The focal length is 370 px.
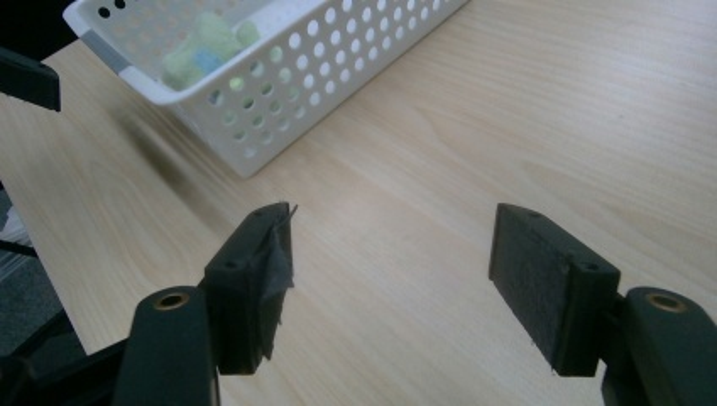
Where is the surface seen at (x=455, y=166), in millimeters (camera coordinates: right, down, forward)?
(62, -23, 233)

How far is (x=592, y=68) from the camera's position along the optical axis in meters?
0.26

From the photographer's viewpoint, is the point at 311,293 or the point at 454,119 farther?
the point at 454,119

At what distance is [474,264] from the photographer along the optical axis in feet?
0.64

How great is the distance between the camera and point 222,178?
0.880 feet

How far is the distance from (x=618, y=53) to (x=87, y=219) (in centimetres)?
40.6

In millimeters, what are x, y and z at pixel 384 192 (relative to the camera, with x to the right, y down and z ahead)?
(17, -7, 233)

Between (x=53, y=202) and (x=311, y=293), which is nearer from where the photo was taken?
(x=311, y=293)

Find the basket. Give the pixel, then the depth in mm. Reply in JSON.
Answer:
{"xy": [279, 76], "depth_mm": 230}

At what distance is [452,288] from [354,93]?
0.563 feet

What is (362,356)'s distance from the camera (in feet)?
0.59

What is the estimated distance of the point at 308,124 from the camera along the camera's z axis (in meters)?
0.27

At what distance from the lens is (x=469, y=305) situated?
18.4cm

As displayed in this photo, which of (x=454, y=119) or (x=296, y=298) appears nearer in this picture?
(x=296, y=298)

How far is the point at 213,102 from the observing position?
20.8 centimetres

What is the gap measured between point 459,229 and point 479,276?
0.097ft

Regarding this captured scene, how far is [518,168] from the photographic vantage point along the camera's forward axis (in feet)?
0.73

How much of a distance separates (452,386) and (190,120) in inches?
8.25
